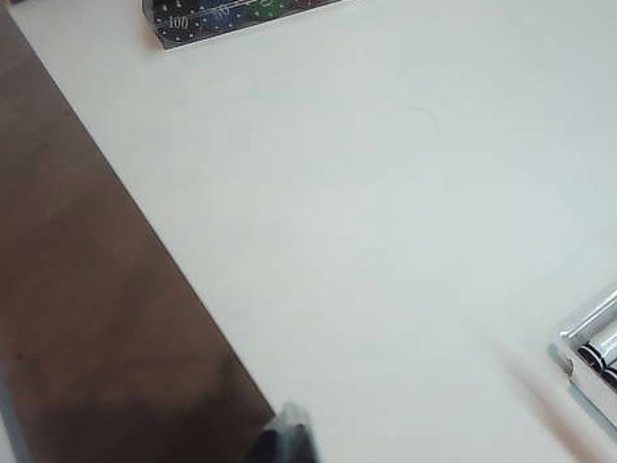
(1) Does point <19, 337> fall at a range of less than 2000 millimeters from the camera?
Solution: Yes.
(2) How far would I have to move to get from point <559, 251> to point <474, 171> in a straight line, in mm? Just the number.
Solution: 80
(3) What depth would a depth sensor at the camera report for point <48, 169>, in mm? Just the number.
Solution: 1510
